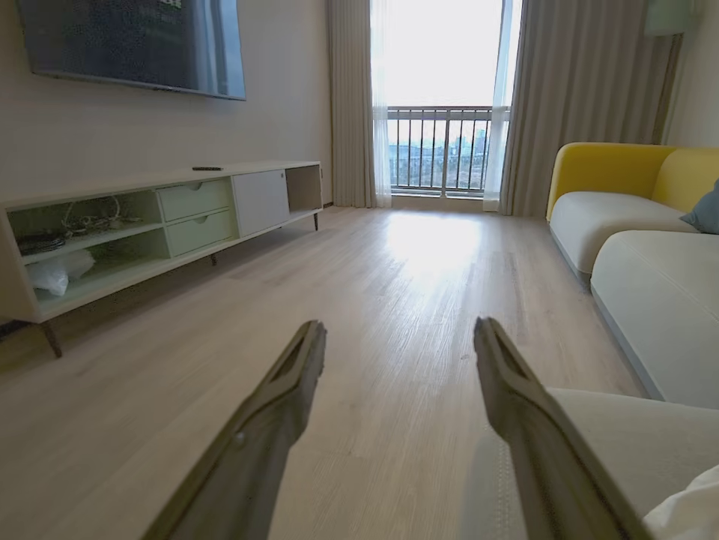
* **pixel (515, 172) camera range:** 3.19 m
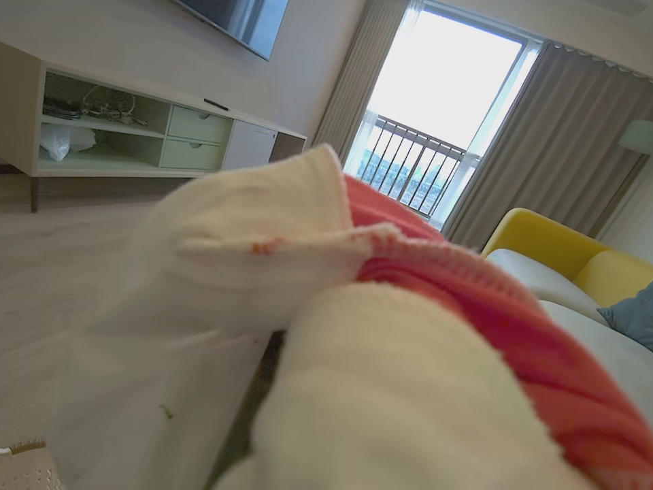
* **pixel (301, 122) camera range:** 3.15 m
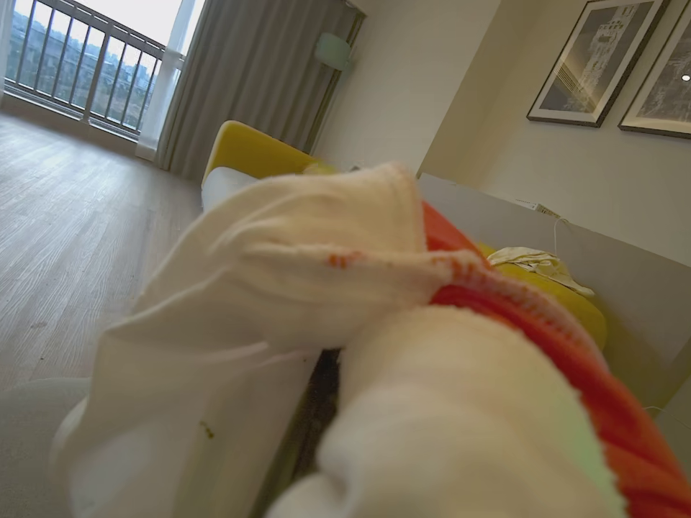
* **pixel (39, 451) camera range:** 0.33 m
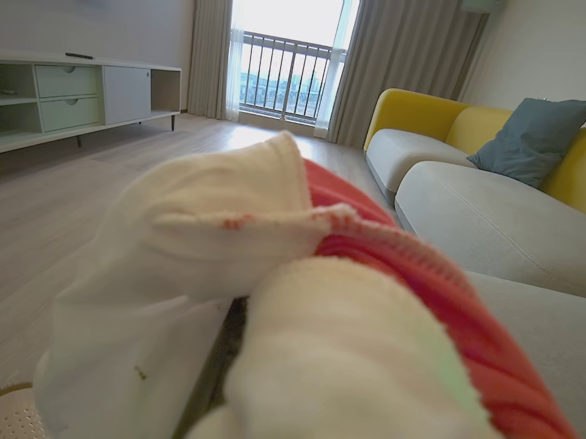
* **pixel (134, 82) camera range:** 1.75 m
